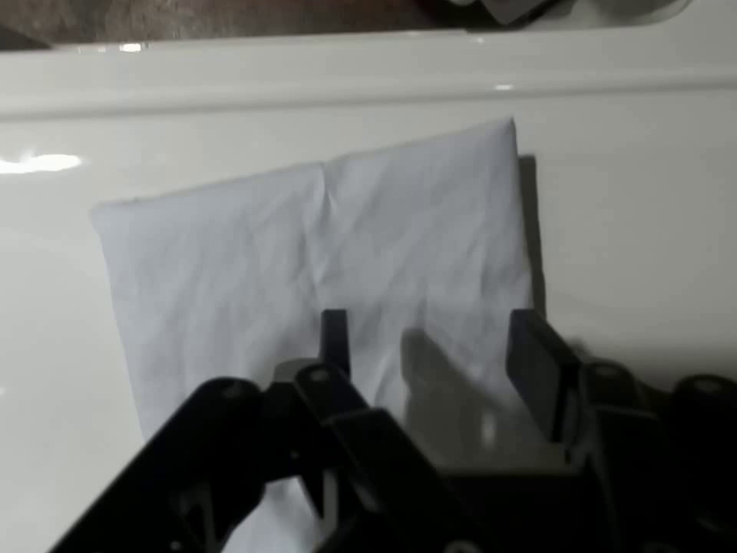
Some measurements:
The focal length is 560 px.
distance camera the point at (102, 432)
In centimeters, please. 24.8 cm
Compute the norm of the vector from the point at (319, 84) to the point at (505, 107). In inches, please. 3.1 in
